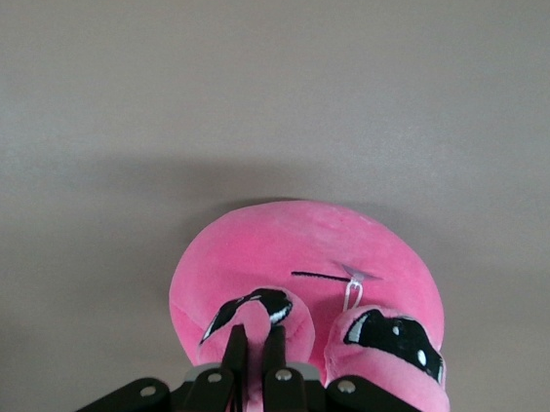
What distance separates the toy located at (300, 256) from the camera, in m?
about 0.23 m
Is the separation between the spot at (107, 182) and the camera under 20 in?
yes
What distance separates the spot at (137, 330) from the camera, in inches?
about 13 in
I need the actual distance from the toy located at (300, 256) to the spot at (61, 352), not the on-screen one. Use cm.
about 26 cm
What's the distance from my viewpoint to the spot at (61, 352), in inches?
about 14 in
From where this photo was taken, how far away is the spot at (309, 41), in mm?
about 307 mm
